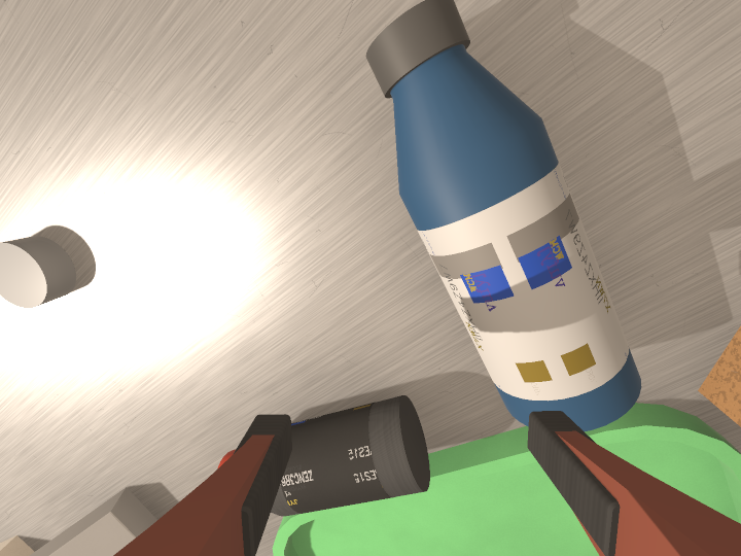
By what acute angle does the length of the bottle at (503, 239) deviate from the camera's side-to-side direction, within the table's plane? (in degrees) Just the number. 61
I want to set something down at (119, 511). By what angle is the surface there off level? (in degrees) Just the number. 63
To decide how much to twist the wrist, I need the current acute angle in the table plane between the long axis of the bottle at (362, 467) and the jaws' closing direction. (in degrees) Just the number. 22
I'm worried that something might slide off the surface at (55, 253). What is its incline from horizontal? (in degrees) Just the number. 90
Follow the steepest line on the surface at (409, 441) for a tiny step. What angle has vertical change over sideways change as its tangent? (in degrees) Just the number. 90
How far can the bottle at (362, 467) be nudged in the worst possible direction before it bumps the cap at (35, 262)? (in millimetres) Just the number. 122
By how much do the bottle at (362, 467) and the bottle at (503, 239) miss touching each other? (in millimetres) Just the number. 43
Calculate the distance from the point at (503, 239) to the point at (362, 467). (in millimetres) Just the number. 113
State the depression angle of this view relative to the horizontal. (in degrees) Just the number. 69
